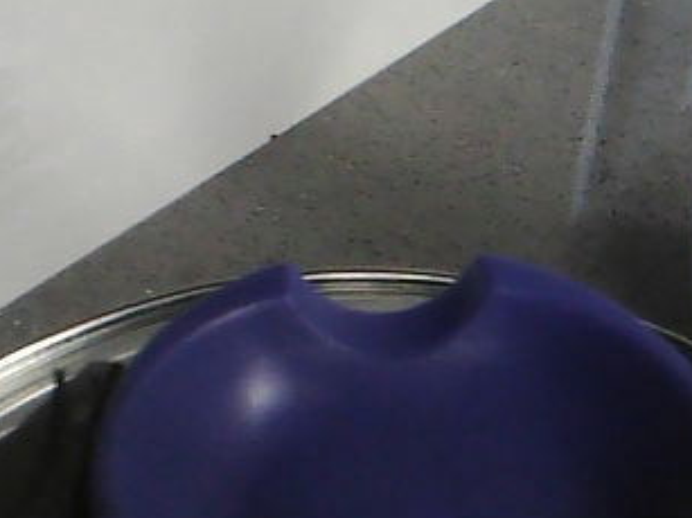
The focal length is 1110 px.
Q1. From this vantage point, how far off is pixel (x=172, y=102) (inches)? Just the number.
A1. 17.9

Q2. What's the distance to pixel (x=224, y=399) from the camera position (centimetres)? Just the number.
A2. 10.4

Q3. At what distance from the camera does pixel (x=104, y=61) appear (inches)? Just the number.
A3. 16.2

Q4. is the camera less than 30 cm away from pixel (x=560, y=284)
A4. yes

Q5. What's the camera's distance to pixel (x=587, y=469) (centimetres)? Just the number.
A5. 9.9

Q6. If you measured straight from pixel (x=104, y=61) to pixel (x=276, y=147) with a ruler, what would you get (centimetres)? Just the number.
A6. 12.4

